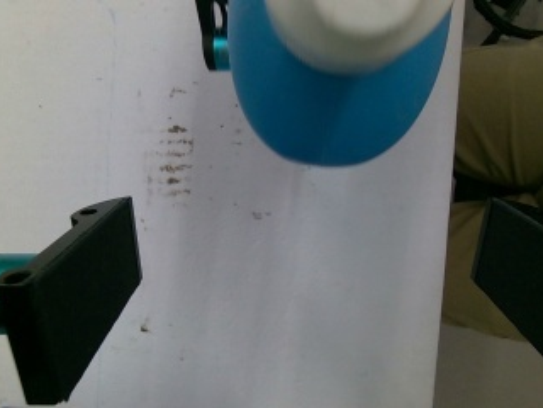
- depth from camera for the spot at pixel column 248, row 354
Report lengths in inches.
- That's 13in.
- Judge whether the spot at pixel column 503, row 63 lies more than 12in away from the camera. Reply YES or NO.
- YES
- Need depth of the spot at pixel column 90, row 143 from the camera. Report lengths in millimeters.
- The depth is 331mm.
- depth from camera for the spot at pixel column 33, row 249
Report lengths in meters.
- 0.34m.
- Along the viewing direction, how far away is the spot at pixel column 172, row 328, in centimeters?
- I'd say 33cm.
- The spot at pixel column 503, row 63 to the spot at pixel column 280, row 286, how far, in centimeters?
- I get 37cm.
